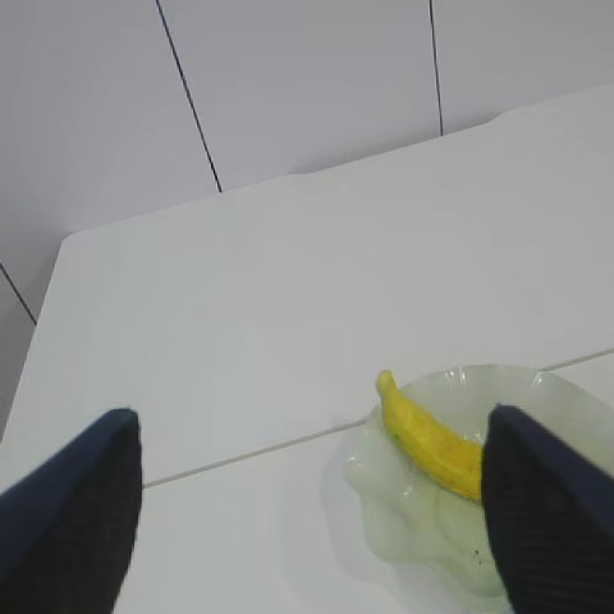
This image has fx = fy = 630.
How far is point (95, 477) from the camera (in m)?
0.096
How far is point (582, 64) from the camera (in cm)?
106.0
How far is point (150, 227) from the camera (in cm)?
106.2
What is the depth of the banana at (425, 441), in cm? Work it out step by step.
Physical span ≈ 3.7 cm
Edges: (412, 458), (440, 424)
Apparent span = sqrt((440 - 412)^2 + (458 - 424)^2) = 44 px
Distance from the camera = focal length * physical span / apparent span = 630 * 3.7 / 44 = 53.0 cm
